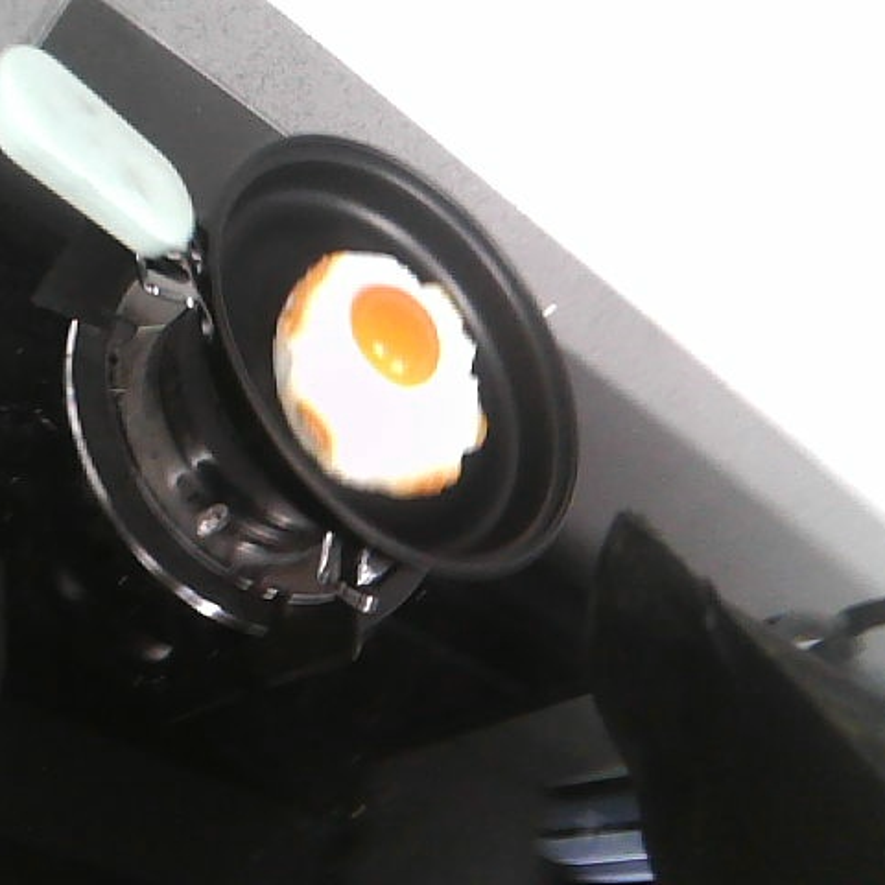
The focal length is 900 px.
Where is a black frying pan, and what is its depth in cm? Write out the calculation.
Position in the image: (312, 194)
Edge pixels: (229, 188), (554, 527)
Size in the image = √((554 − 229)² + (527 − 188)²) = 470 px
Physical size ≈ 16.5 cm
Depth = focal length × physical size ÷ size in the image = 900 × 16.5 ÷ 470 = 31.6 cm
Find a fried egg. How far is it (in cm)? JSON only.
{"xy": [373, 349], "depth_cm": 31.6}
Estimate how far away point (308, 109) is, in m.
0.49
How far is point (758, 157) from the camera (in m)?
0.54
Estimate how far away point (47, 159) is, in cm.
20.4
